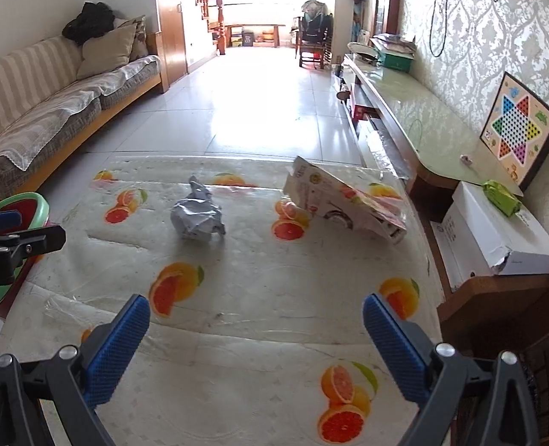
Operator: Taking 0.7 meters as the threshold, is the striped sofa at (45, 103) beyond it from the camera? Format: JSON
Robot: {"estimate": true}
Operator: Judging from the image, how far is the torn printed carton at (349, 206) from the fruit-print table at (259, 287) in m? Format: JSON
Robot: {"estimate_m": 0.141}
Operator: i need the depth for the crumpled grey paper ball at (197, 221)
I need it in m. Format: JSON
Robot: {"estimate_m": 0.267}
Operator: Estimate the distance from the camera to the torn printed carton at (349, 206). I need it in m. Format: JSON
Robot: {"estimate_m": 0.306}
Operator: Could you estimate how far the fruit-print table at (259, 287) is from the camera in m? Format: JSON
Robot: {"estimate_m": 0.269}
